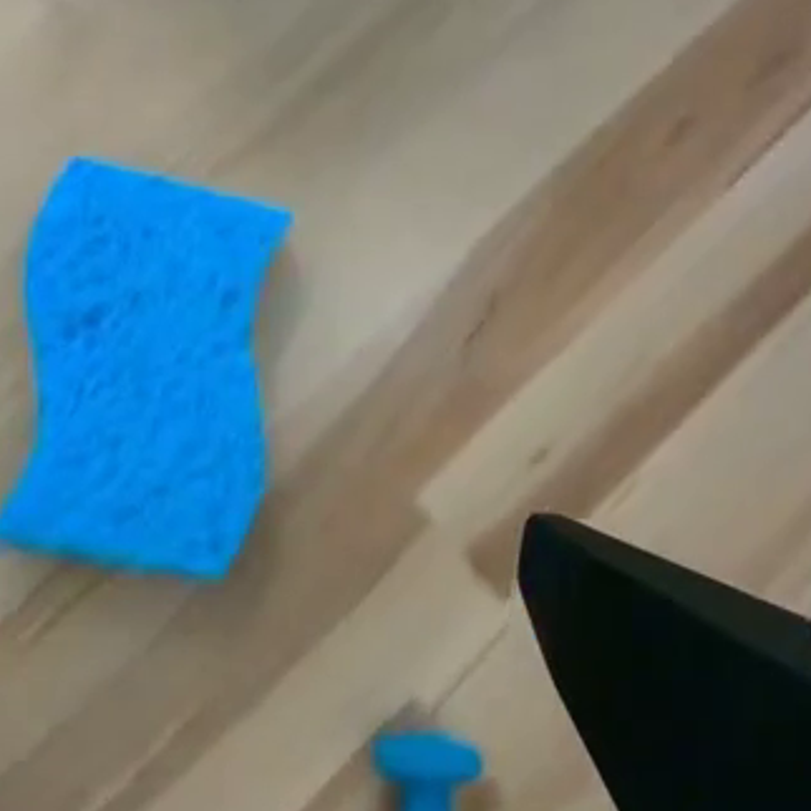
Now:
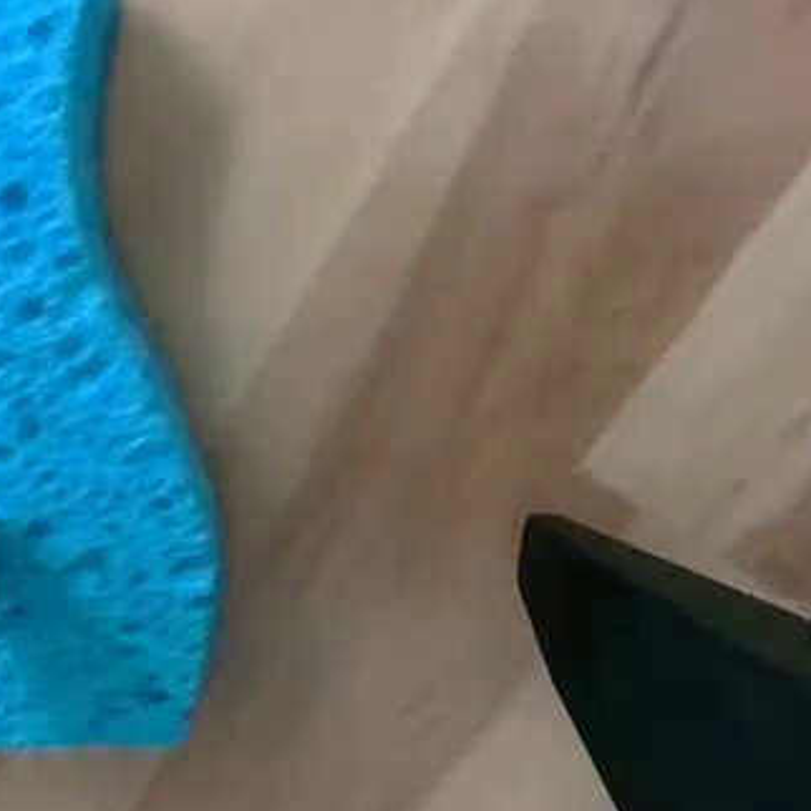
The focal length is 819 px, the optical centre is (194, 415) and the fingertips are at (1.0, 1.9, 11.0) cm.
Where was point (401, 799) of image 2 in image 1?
[298, 646]
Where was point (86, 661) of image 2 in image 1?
[190, 521]
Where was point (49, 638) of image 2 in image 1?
[175, 505]
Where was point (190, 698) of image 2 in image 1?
[233, 553]
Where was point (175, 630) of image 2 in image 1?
[237, 516]
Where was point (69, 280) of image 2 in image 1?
[239, 343]
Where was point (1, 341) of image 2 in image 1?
[200, 358]
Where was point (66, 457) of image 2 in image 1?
[213, 418]
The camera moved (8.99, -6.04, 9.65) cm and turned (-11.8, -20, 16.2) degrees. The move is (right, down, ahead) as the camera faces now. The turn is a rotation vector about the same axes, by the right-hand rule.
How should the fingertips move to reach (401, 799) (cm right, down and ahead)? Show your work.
In image 1: (298, 646)
Lens distortion: small
Corrected for the turn = (298, 646) rotated by (11.8, 20, -16.2) degrees = (648, 405)
Shift in y = 405 - 799 = -394 px
Pixels from centre = 405 - 415 = -10 px
Depth = (focal length * move down - pixels from centre * move ahead) / shift = (819 * (-6.04) - (-10) * 9.65) / (-394) = (-4946.76 - (-96.5)) / (-394) = -4850.26 / (-394) = 12.3 cm
Right of the camera = (x - centre x) * depth / focal length = (401 - 194) * 12.3 / 819 = 3.1 cm
Down from the camera = (y - centre y) * depth / focal length = (799 - 415) * 12.3 / 819 = 5.8 cm
From the fingertips = (right, down, depth) - fingertips = (3.1, 5.8, 12.3) - (1.0, 1.9, 11.0) = (2.1, 3.9, 1.3) cm
Is that point where the fingertips would close? no
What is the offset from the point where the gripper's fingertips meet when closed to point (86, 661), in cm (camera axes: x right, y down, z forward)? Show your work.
In image 1: (190, 521)
Lens distortion: small
Corrected for the turn = (190, 521) rotated by (11.8, 20, -16.2) degrees = (492, 308)
Shift in x = 492 - 86 = 406 px
Pixels from centre = 492 - 194 = 298 px
Depth = (focal length * move right - pixels from centre * move ahead) / shift = (819 * 8.99 - 298 * 9.65) / 406 = (7362.81 - 2875.7) / 406 = 4487.11 / 406 = 11.1 cm
Right of the camera = (x - centre x) * depth / focal length = (86 - 194) * 11.1 / 819 = -1.5 cm
Down from the camera = (y - centre y) * depth / focal length = (661 - 415) * 11.1 / 819 = 3.3 cm
From the fingertips = (right, down, depth) - fingertips = (-1.5, 3.3, 11.1) - (1.0, 1.9, 11.0) = (-2.5, 1.4, 0.1) cm
Is that point where the fingertips would close? maybe
